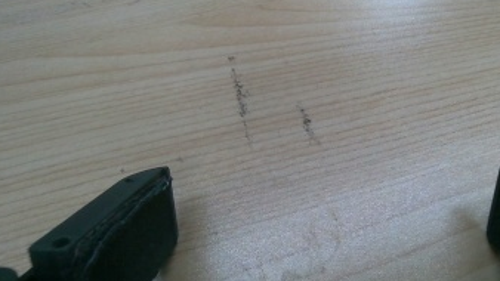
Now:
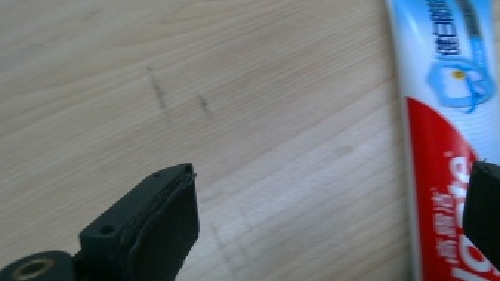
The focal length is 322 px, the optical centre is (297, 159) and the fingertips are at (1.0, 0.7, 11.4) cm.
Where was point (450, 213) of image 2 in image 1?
out of view
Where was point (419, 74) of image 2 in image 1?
out of view
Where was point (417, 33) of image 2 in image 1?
out of view
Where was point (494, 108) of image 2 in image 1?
out of view
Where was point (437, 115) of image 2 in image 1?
out of view
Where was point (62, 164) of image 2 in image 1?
[66, 167]
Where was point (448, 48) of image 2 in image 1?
out of view
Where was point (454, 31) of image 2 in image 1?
out of view
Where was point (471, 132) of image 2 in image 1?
out of view
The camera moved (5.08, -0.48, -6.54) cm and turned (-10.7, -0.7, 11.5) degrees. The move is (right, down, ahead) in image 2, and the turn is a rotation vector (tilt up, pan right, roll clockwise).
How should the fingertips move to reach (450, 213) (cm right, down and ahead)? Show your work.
Same point in image 1: out of view, so can't triangulate
Depth ≈ 12.5 cm
Right of the camera = (x - centre x) · depth / focal length = (450 - 297) · 12.5 / 322 = 5.9 cm
Down from the camera = (y - centre y) · depth / focal length = (213 - 159) · 12.5 / 322 = 2.1 cm
Offset = (right, down, depth) - fingertips = (5.9, 2.1, 12.5) - (1.0, 0.7, 11.4) = (4.9, 1.4, 1.1) cm
Between the fingers? no
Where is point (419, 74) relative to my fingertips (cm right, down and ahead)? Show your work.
Same point in image 1: out of view, so can't triangulate
Depth ≈ 14.4 cm
Right of the camera = (x - centre x) · depth / focal length = (419 - 297) · 14.4 / 322 = 5.5 cm
Down from the camera = (y - centre y) · depth / focal length = (74 - 159) · 14.4 / 322 = -3.8 cm
Offset = (right, down, depth) - fingertips = (5.5, -3.8, 14.4) - (1.0, 0.7, 11.4) = (4.5, -4.5, 3.0) cm
Between the fingers? no
